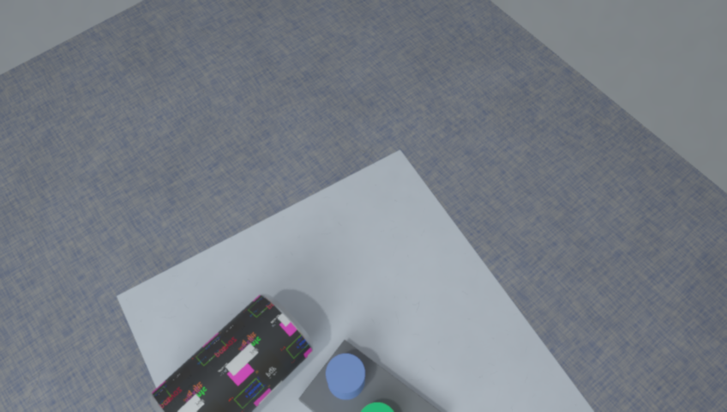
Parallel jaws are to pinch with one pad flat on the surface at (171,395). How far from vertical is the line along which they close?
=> 21 degrees
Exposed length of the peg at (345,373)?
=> 29 millimetres
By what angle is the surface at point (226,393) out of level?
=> 31 degrees
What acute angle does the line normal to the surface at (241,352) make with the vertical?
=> 4 degrees
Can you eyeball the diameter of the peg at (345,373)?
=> 32 millimetres
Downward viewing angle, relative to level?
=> 63 degrees
